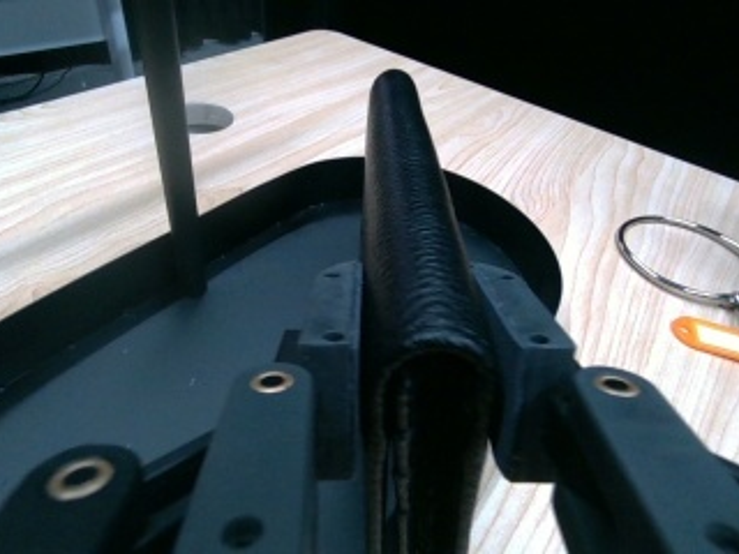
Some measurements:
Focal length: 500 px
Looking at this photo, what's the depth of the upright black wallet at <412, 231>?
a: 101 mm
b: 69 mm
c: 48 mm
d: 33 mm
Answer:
a
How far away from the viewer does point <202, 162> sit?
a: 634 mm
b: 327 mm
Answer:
b
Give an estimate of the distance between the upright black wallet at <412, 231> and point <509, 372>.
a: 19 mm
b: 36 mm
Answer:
b
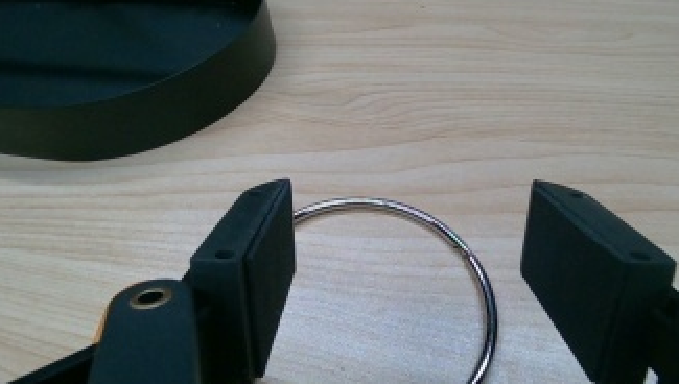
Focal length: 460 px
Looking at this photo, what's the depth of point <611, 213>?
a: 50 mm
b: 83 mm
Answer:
b
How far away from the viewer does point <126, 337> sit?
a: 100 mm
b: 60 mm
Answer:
b
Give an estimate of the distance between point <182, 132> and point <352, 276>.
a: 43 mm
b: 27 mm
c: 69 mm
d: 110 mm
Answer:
d
